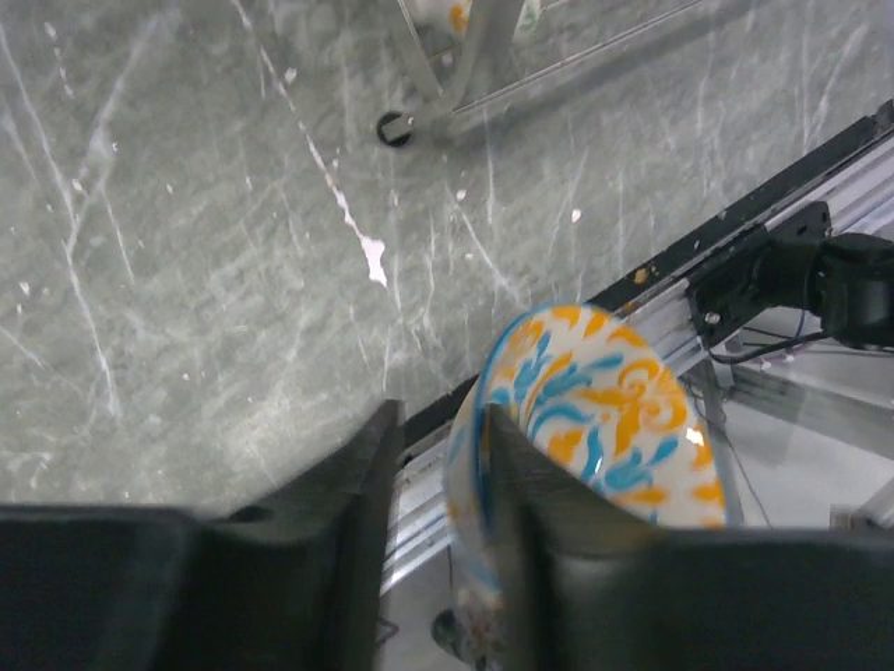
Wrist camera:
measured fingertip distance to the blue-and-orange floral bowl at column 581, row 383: 2.7 in
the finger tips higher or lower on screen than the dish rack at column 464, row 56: lower
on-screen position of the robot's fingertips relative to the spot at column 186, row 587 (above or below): above
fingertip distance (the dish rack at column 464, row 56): 6.4 in
